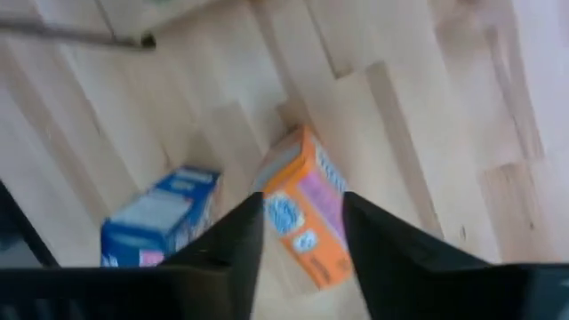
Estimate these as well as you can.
Is the gripper lined up with the orange box seen at 310,233 to within 0.65 in? Write 1 for yes and 0 for no.
0
How much distance separates the camera from the orange box seen at 310,233?
6.1 in
